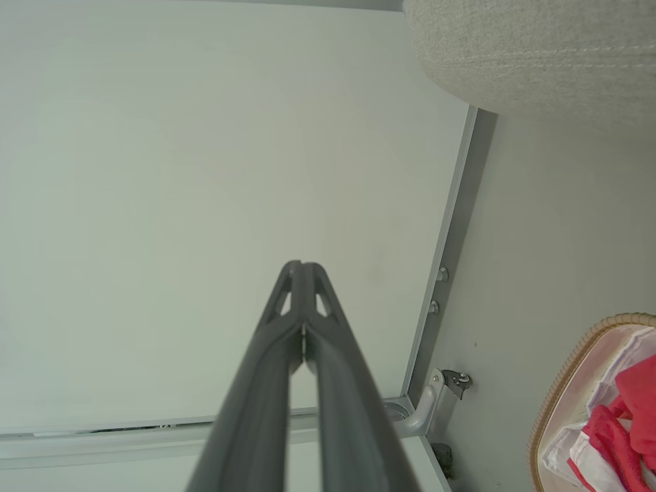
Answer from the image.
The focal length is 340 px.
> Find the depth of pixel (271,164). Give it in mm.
637 millimetres
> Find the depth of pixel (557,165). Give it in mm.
581 millimetres
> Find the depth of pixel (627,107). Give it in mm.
185 millimetres
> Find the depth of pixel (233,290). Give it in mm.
746 millimetres
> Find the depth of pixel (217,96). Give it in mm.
566 millimetres
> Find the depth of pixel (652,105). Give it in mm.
171 millimetres
